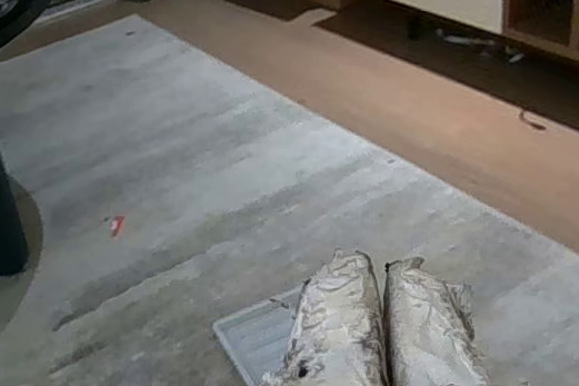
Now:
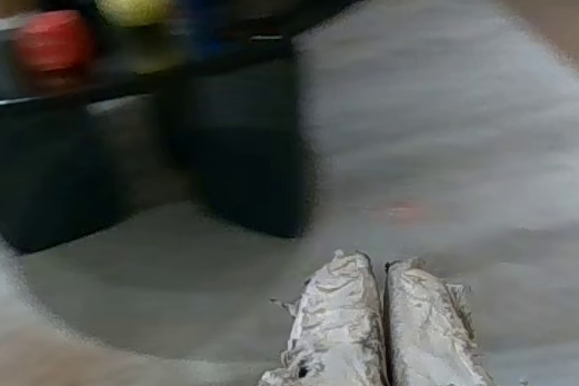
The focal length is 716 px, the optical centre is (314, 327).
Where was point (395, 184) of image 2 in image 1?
[105, 202]
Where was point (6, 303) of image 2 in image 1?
out of view
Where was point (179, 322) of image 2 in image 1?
out of view
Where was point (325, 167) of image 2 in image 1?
[34, 203]
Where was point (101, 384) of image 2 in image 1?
out of view
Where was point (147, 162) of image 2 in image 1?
out of view
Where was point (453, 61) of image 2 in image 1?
[135, 87]
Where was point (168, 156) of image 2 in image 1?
out of view
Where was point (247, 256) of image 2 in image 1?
out of view
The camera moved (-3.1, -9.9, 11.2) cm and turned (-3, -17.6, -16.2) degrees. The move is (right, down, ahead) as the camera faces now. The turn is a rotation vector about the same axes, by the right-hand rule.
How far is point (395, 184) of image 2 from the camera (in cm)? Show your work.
In image 1: (105, 202)
Lens distortion: small
Without the rotation = (105, 202) rotated by (3, 17.6, 16.2) degrees = (374, 146)
Disparity in y = 146 − 184 = -38 px
Pixels from centre = 146 − 327 = -181 px
Depth = (focal length × move down − pixels from centre × move ahead) ÷ disparity = (716 × (-9.9) − (-181) × 11.2) ÷ (-38) = (-7088.4 − (-2027.2)) ÷ (-38) = -5061.2 ÷ (-38) = 133.2 cm
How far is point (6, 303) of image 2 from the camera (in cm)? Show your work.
In image 1: out of view, so can't triangulate
Depth by eye ≈ 122.3 cm
